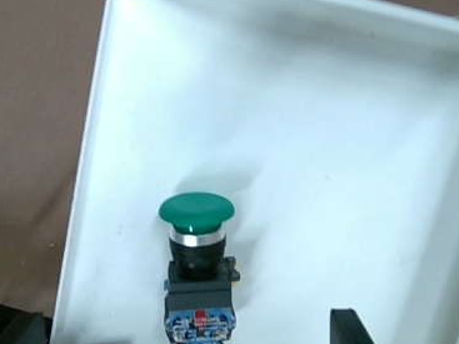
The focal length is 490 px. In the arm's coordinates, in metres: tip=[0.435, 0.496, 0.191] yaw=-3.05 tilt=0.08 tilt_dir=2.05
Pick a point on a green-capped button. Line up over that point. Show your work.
Green-capped button: pixel (195, 213)
Spot straight below the gripper: (190, 234)
Error right in the picture ≈ 0.003 m
Error up in the picture ≈ 0.010 m
Picture right, in the arm's axes = (cos(yaw), sin(yaw)) = (cos(-3.05), sin(-3.05)) = (-0.996, -0.091)
Picture up, in the arm's axes = (-sin(yaw), cos(yaw)) = (0.091, -0.996)
Move = error right * picture right + error up * picture up = 0.003 * (-0.996, -0.091) + 0.010 * (0.091, -0.996) = (-0.002, -0.010) m
Target = tip + move = (0.435, 0.496) + (-0.002, -0.010) = (0.433, 0.486) m
Distance to move = sqrt((-0.002)^2 + (-0.010)^2) = 0.010 m
Lined up already (within 0.02 m)? 0.010 < 0.02, so yes
